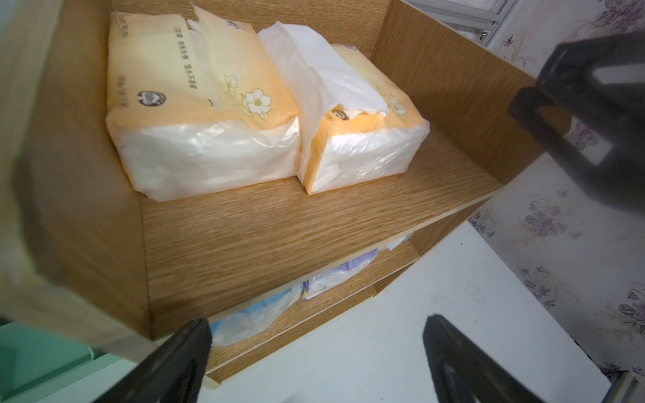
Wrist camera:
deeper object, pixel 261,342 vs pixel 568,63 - Pixel 261,342
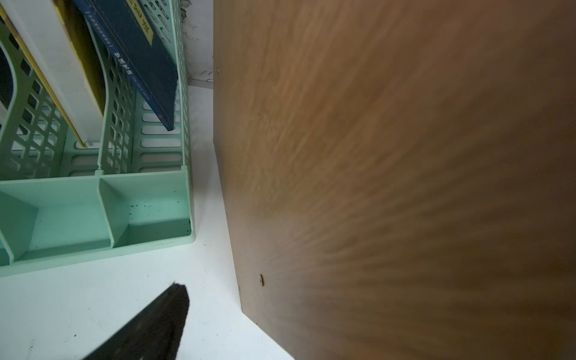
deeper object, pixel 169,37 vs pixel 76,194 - Pixel 169,37
